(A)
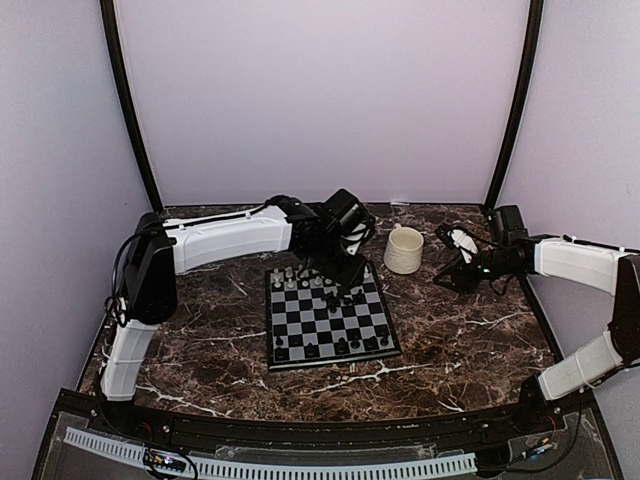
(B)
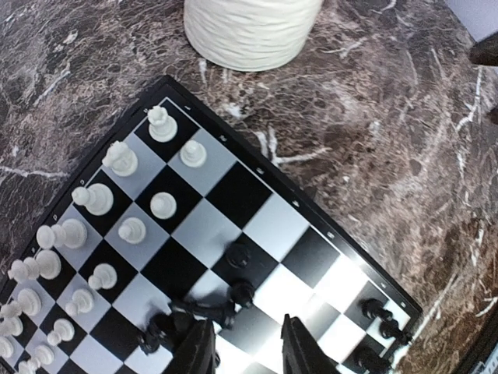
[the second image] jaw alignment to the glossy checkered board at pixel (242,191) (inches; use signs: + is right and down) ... [-0.1, -0.7]
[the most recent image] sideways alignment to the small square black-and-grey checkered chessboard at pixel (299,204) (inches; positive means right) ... +1.4
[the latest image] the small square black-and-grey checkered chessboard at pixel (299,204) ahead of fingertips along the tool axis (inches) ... 3.6
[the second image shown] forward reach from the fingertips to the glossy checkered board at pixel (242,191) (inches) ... 3.6
